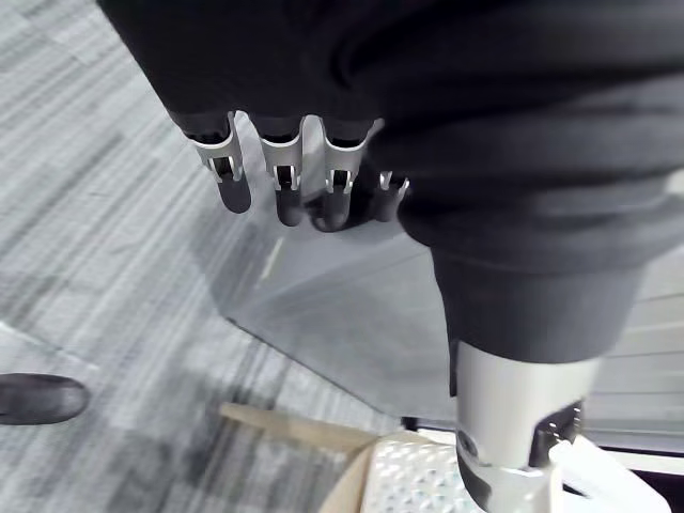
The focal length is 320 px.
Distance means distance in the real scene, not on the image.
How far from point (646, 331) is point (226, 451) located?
0.59 meters

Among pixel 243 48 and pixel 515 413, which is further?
pixel 515 413

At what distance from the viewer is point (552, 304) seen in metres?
0.06

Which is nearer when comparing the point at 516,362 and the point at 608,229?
the point at 608,229

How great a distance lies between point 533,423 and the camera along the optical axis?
8.6 cm

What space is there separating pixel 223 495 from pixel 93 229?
18.71 inches

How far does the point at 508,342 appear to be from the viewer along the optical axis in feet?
0.24

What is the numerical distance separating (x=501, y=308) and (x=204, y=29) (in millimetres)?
76

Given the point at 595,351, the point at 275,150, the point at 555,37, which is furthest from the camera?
the point at 275,150

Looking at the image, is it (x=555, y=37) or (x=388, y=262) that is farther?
(x=388, y=262)

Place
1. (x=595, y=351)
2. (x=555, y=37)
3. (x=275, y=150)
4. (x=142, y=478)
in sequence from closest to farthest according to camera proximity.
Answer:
1. (x=555, y=37)
2. (x=595, y=351)
3. (x=275, y=150)
4. (x=142, y=478)

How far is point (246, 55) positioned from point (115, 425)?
57.9 centimetres

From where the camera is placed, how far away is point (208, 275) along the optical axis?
0.60m

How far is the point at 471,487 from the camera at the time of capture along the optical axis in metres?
0.12

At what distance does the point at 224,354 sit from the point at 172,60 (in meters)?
0.59

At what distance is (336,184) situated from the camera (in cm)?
15.1

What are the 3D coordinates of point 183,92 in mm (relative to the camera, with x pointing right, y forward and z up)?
(-40, 78, 42)

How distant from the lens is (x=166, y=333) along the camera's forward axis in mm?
534

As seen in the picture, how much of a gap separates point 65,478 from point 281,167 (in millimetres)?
539

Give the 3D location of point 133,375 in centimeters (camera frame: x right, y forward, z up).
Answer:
(-33.2, 49.2, -16.4)

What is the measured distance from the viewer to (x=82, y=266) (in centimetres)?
48.9

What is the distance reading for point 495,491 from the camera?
11.2 cm

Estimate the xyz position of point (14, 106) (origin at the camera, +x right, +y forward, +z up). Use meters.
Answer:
(-0.517, 0.483, 0.249)
